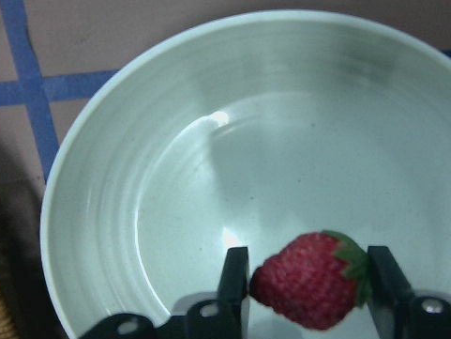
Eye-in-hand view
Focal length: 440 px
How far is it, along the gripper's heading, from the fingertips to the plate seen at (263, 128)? Around 2.5 cm to go.
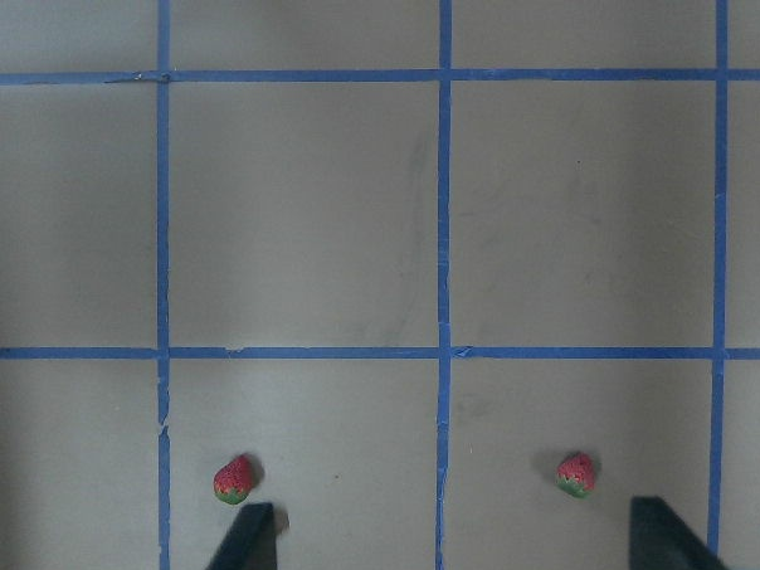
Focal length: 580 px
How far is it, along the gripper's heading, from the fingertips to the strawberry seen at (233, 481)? Around 30.8 cm to go.
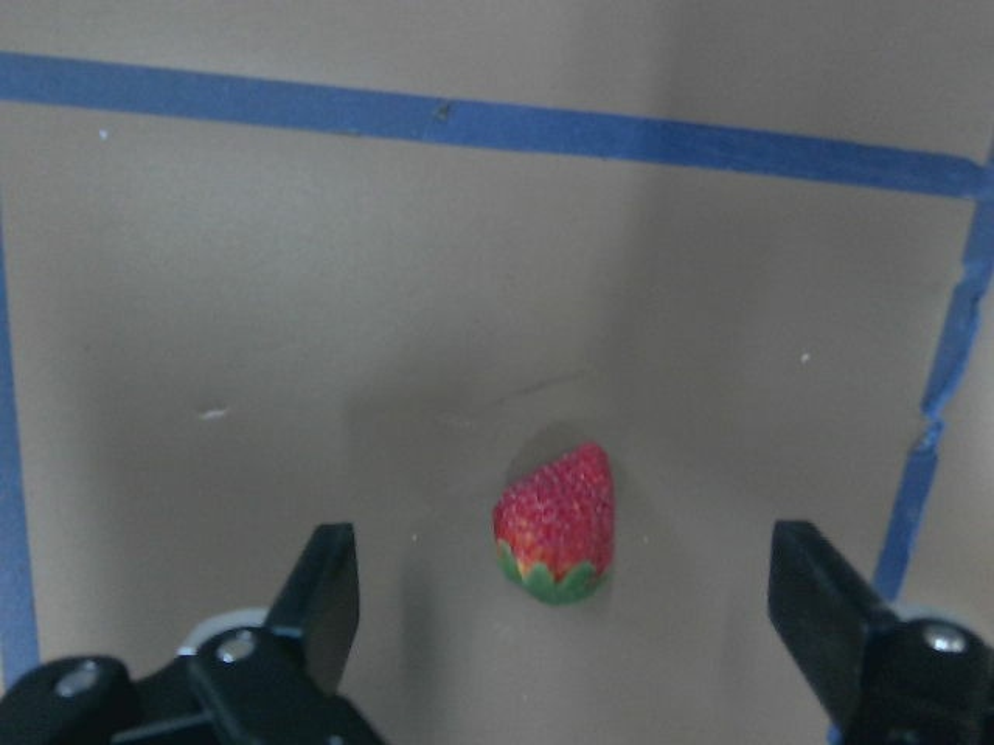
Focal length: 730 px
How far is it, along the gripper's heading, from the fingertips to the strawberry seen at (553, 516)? Around 1.2 cm to go.
